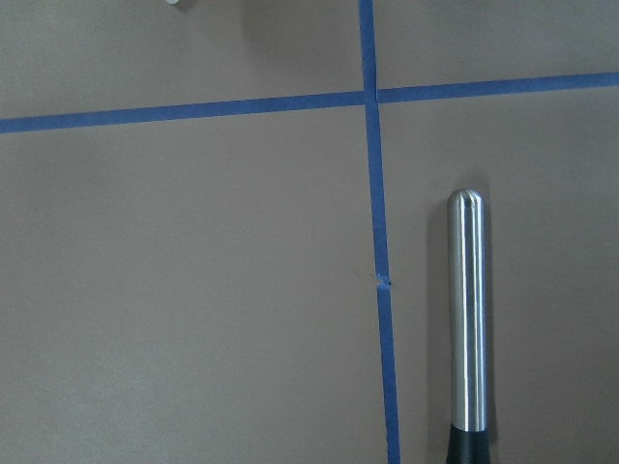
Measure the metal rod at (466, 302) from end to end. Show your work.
Real size: about 17.5 cm
Edge pixels: (465, 189), (469, 430)
Size in pixels = sqrt((469 - 465)^2 + (430 - 189)^2) = 241 px
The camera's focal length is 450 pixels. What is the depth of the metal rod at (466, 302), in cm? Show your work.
Distance = focal length * real size / size in pixels = 450 * 17.5 / 241 = 32.7 cm
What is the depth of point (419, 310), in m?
0.339
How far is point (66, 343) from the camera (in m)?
0.340
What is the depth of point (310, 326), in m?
0.340
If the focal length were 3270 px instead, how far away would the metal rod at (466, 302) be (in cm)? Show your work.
Distance = focal length * real size / size in pixels = 3270 * 17.5 / 241 = 237.4 cm
